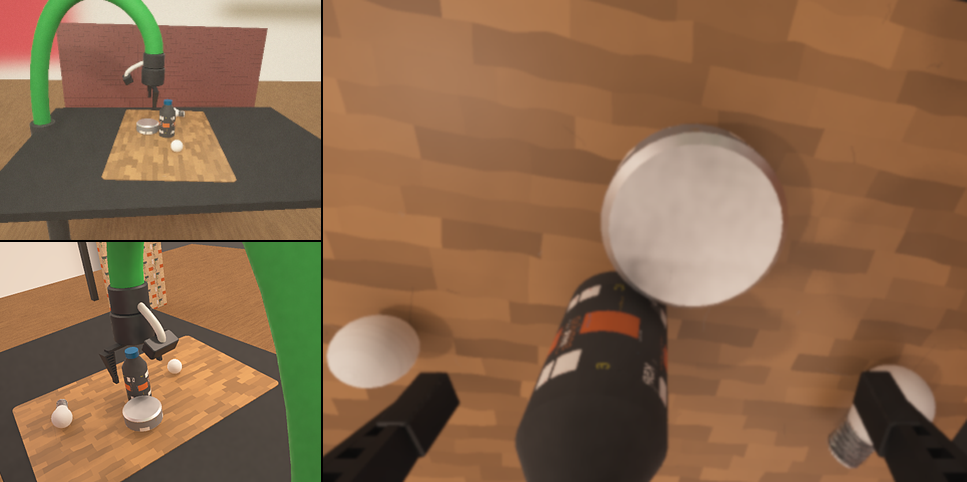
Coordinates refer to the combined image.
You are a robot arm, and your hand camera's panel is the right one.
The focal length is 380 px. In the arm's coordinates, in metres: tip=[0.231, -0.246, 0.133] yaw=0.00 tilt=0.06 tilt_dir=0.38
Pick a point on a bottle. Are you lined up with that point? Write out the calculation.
Bottle: at (593, 436)
Where the gripper would land: (658, 257)
Offset right in the image ≈ -0.023 m
Offset up in the image ≈ -0.032 m
Image right, in the arm's axes = (cos(yaw), sin(yaw)) = (cos(0.00), sin(0.00)) = (1.000, 0.000)
Image up, in the arm's axes = (-sin(yaw), cos(yaw)) = (0.000, 1.000)
Move = offset right × image right + offset up × image up = -0.023 × (1.000, 0.000) + (-0.032) × (0.000, 1.000) = (-0.023, -0.032) m
Target = tip + move = (0.231, -0.246) + (-0.023, -0.032) = (0.208, -0.278) m
Distance to move = √((-0.023)² + (-0.032)²) = 0.039 m
Lined up (within 0.02 m)? 0.039 ≥ 0.02, so no
